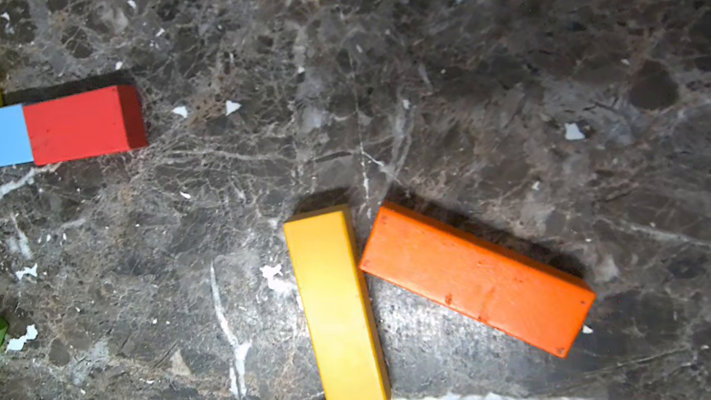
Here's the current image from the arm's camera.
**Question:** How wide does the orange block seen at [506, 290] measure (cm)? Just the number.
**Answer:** 3.0

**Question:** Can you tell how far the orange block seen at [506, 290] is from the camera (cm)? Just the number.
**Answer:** 17.0

